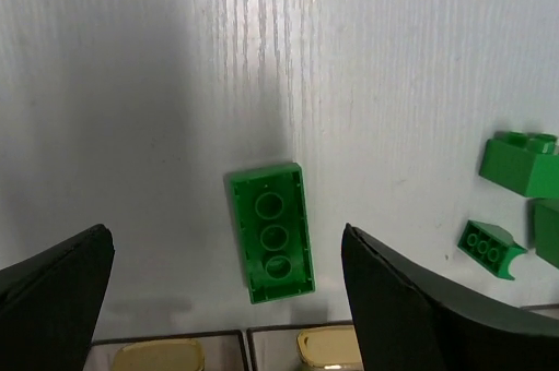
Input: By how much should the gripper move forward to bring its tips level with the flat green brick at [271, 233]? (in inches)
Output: 1.1 inches.
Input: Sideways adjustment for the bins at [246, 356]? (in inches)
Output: Right: 0.3 inches.
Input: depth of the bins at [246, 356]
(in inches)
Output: 8.1 inches.
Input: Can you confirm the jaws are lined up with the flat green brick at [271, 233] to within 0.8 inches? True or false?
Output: False.
